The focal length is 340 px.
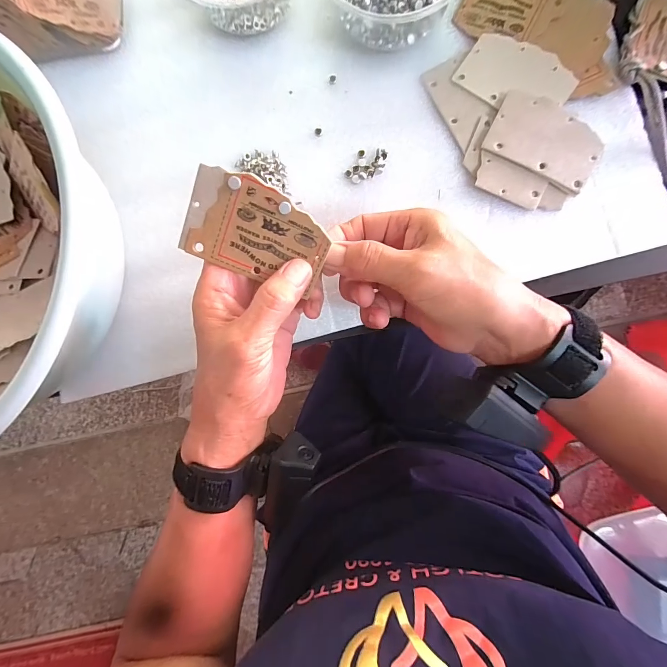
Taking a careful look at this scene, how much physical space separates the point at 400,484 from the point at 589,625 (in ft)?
0.595

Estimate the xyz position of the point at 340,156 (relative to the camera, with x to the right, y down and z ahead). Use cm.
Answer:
(0.6, -14.8, 28.4)

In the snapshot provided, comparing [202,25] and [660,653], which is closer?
[660,653]

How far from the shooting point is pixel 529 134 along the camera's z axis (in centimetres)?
26.4

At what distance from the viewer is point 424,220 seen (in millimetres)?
202

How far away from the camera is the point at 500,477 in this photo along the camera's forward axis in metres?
0.364

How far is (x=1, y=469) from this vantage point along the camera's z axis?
1092mm

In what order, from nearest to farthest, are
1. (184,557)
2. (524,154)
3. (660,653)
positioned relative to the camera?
1. (660,653)
2. (184,557)
3. (524,154)

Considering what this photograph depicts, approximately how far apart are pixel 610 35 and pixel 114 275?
433 millimetres

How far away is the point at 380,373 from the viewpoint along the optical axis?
0.447m

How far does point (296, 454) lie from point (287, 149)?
24.6 centimetres

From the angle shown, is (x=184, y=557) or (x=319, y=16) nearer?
(x=184, y=557)

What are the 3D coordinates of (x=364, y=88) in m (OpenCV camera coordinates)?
(0.026, -0.207, 0.287)

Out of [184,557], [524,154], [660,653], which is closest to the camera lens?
[660,653]

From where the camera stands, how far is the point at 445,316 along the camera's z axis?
0.196m

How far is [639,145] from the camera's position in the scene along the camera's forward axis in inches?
10.51

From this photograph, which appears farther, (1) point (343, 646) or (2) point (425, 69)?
(2) point (425, 69)

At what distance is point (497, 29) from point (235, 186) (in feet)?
0.877

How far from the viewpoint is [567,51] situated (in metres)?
0.271

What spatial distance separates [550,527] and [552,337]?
9.68 inches

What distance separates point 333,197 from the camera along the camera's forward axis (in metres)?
0.284

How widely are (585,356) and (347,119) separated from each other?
25.1 centimetres

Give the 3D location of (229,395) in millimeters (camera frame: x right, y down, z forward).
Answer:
(-61, 36, 199)
